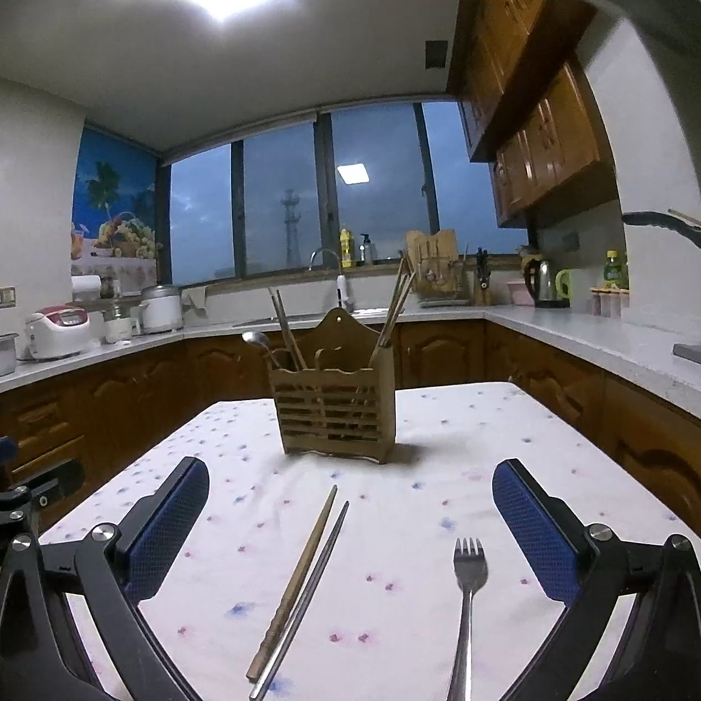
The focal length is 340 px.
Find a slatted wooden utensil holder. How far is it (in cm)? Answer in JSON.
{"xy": [336, 407], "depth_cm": 40.5}
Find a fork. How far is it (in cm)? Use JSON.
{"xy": [469, 559], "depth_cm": 21.8}
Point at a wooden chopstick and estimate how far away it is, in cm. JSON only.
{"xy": [296, 582], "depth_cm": 21.4}
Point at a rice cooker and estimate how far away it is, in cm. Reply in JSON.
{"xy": [56, 332], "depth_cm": 94.9}
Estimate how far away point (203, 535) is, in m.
0.27
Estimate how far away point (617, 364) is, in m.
0.37
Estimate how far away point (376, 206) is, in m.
2.01
